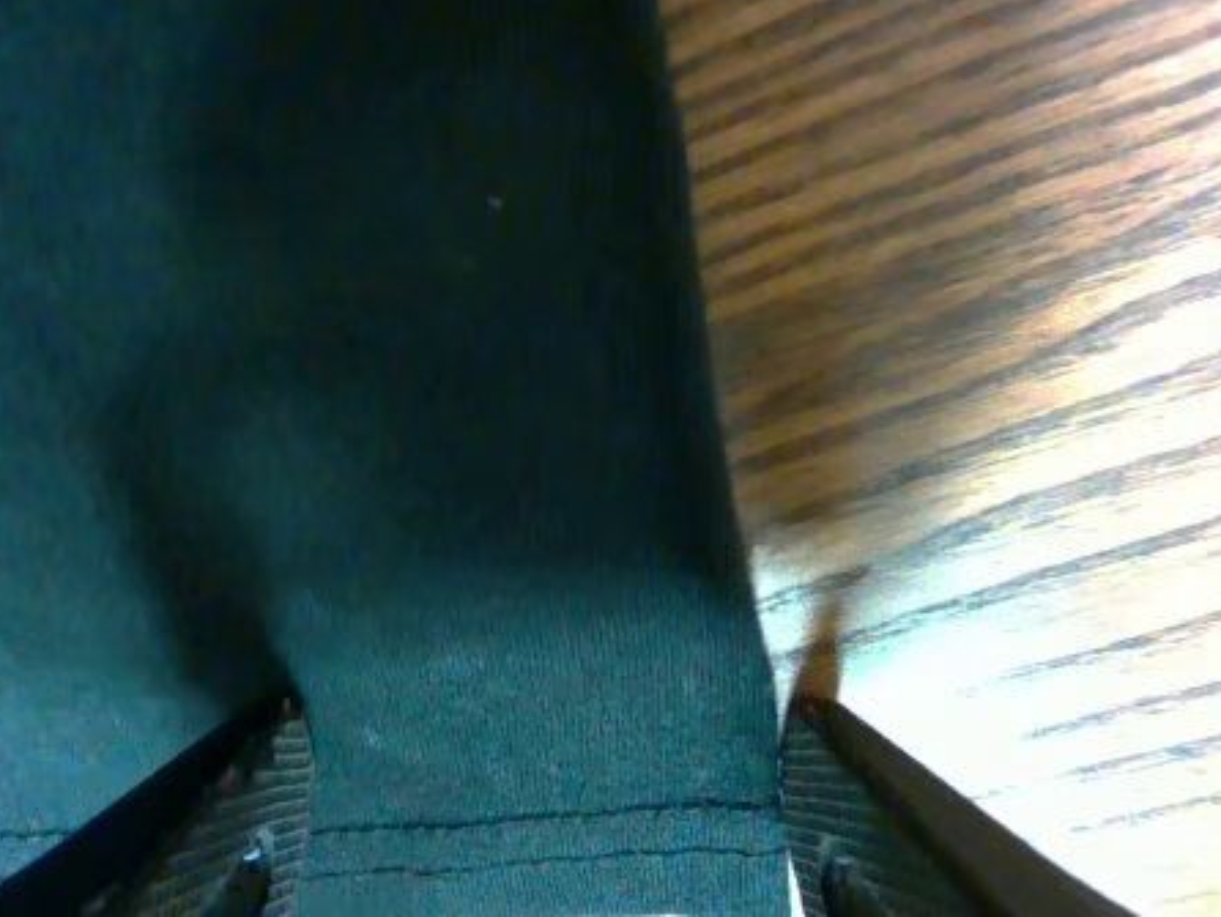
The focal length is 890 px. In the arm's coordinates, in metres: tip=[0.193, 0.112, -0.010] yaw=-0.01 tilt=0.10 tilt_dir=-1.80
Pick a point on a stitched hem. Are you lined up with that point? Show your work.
Stitched hem: at (524, 844)
Going straight down, the gripper lands at: (540, 746)
Error right in the image ≈ -0.002 m
Error up in the image ≈ -0.009 m
Image right, in the arm's axes = (cos(yaw), sin(yaw)) = (cos(-0.01), sin(-0.01)) = (1.000, -0.010)
Image up, in the arm's axes = (-sin(yaw), cos(yaw)) = (0.010, 1.000)
Move = error right × image right + error up × image up = -0.002 × (1.000, -0.010) + (-0.009) × (0.010, 1.000) = (-0.002, -0.009) m
Goal = tip + move = (0.193, 0.112) + (-0.002, -0.009) = (0.191, 0.103) m
Length of the move = √((-0.002)² + (-0.009)²) = 0.009 m
Lined up (within 0.02 m)? 0.009 < 0.02, so yes
